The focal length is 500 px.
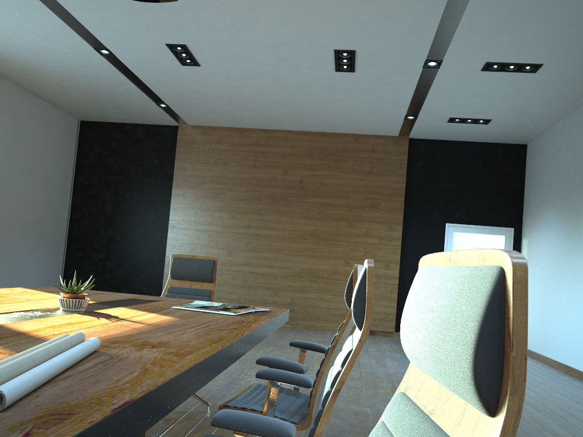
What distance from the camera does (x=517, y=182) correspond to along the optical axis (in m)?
9.17

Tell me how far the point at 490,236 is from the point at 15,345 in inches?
353

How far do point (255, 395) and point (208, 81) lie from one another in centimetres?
583

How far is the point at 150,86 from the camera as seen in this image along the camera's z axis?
780 centimetres

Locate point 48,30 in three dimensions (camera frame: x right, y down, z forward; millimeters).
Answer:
(-2956, -2568, 6125)

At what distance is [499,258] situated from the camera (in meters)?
0.63

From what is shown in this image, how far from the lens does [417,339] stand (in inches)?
33.1

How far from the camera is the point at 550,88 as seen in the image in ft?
21.6

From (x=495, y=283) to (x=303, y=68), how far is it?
6.44 metres

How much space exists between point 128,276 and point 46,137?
9.73ft

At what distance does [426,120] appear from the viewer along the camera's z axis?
27.4 ft

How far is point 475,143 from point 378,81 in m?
3.35

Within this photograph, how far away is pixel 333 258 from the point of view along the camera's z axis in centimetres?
935

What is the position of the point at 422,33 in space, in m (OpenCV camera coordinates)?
(1.41, -2.24, 5.41)

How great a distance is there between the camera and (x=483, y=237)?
921cm

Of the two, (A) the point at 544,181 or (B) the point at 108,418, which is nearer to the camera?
(B) the point at 108,418

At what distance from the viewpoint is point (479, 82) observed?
6.59m

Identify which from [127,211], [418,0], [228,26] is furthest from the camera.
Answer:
[127,211]

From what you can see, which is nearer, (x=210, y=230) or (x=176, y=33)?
(x=176, y=33)

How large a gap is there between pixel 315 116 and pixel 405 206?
2.38 meters

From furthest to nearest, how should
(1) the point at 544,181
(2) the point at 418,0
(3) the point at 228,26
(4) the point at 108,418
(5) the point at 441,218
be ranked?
(5) the point at 441,218, (1) the point at 544,181, (3) the point at 228,26, (2) the point at 418,0, (4) the point at 108,418

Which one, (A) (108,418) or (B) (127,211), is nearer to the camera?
(A) (108,418)

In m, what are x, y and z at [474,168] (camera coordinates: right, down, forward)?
(3.37, -1.36, 9.28)
